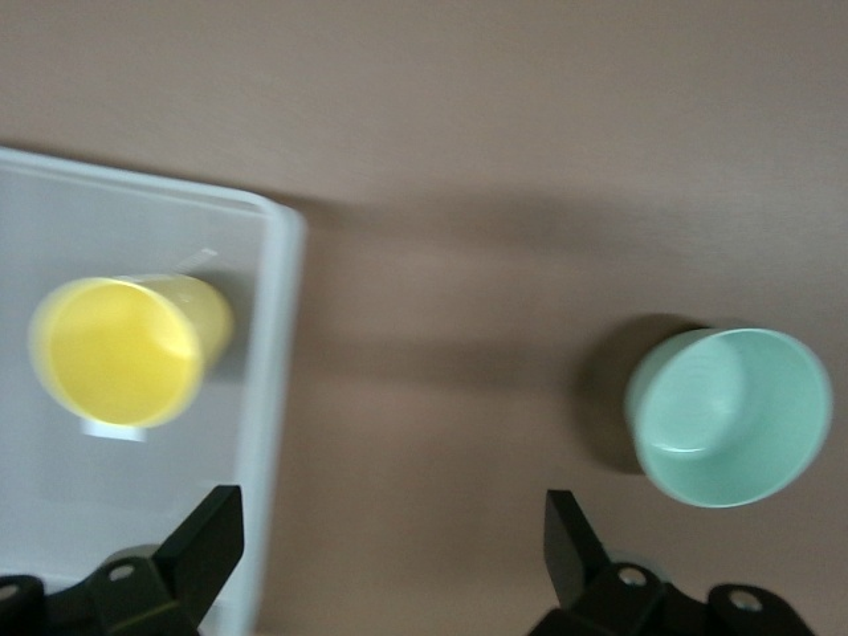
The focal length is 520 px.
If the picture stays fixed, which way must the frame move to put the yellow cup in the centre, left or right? left
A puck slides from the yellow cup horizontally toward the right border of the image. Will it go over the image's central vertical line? yes
